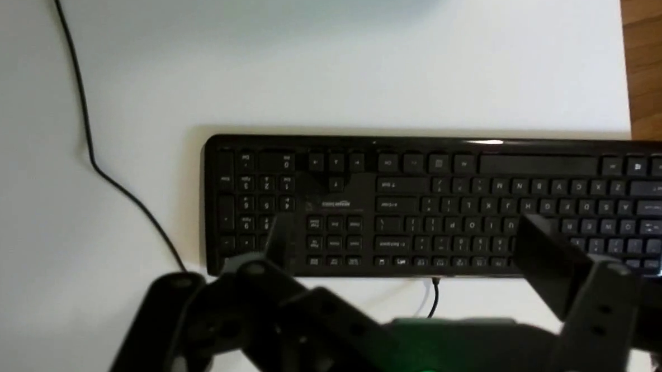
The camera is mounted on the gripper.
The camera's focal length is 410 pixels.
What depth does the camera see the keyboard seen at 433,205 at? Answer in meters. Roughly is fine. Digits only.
0.39
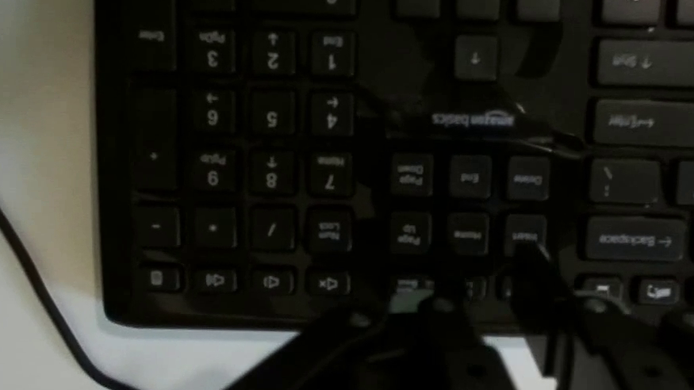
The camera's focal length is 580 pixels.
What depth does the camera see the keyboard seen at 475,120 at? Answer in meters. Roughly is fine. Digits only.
0.19
